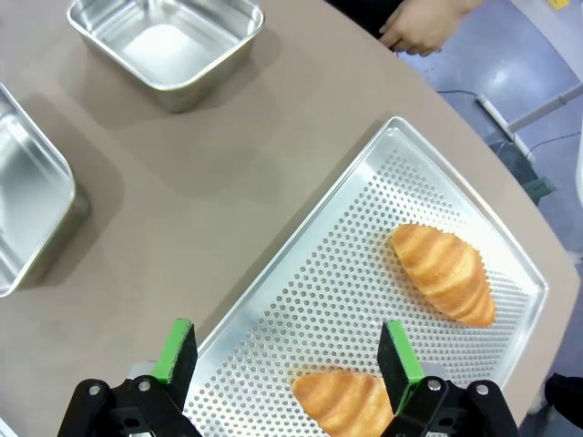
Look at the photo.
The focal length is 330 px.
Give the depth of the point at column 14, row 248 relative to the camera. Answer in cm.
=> about 22.7 cm
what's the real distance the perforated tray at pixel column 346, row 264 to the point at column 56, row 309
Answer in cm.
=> about 26.8 cm
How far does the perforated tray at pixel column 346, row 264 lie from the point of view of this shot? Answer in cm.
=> about 29.0 cm
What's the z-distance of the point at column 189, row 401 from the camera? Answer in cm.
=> about 24.6 cm
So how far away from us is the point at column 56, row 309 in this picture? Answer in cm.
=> about 23.4 cm
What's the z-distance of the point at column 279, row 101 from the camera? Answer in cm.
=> about 30.1 cm
